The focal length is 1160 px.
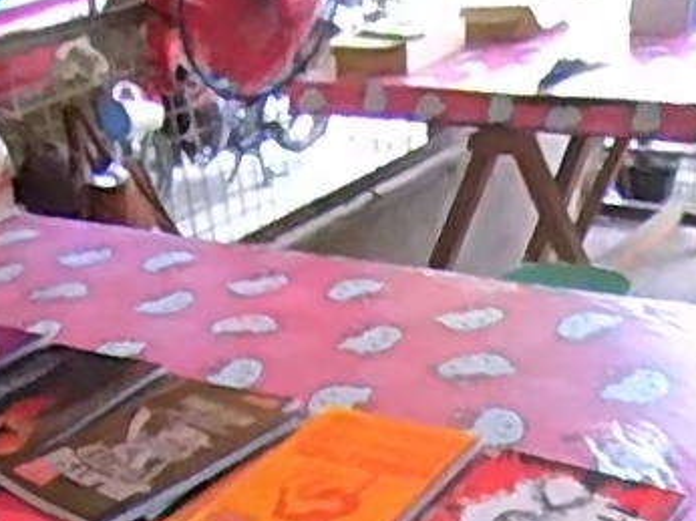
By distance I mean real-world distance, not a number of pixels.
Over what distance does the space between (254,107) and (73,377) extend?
166.8 cm

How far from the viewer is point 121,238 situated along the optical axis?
71.04 inches

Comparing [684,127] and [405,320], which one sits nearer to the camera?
[405,320]

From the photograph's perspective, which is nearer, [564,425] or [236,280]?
[564,425]

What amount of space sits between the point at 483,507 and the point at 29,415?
0.441 metres

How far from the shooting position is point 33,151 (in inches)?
85.18

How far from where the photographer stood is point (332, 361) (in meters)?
1.316

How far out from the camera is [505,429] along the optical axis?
108.5cm

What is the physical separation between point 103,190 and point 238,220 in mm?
558

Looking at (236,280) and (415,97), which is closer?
(236,280)

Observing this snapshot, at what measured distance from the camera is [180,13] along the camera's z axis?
6.991 ft

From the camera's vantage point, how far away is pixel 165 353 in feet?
4.475

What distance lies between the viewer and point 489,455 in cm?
87.9

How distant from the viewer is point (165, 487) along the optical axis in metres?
0.884

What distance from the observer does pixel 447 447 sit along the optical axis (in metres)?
0.894

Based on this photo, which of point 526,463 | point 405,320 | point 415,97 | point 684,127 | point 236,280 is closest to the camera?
point 526,463

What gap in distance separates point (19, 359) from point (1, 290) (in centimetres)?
51.0

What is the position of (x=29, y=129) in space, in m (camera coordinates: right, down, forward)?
(-0.601, -0.243, 2.251)

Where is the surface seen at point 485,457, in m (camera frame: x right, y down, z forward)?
(0.106, 0.151, 0.875)

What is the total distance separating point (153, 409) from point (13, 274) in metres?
0.714

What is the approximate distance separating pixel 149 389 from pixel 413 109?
1519 millimetres

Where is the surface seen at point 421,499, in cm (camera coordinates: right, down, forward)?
(5.3, 17.3, 82.1)

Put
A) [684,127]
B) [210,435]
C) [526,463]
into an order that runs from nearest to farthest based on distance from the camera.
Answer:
[526,463] < [210,435] < [684,127]
